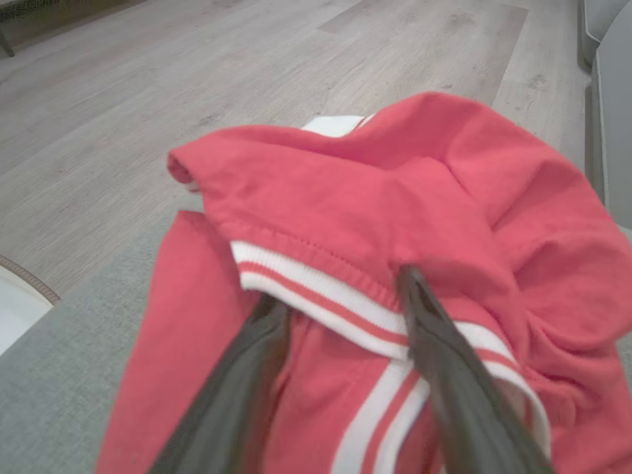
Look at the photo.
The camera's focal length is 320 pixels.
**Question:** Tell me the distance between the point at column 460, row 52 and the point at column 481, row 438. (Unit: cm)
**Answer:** They're about 144.1 cm apart.

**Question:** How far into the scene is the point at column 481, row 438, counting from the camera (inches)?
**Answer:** It's roughly 2.2 in from the lens.

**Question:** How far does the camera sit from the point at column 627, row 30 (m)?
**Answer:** The camera is 0.761 m from the point at column 627, row 30.

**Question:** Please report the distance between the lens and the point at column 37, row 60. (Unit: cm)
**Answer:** It's roughly 113.3 cm from the lens.

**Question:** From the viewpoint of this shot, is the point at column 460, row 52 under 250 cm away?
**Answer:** yes

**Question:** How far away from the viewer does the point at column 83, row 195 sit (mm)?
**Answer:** That's 742 mm.

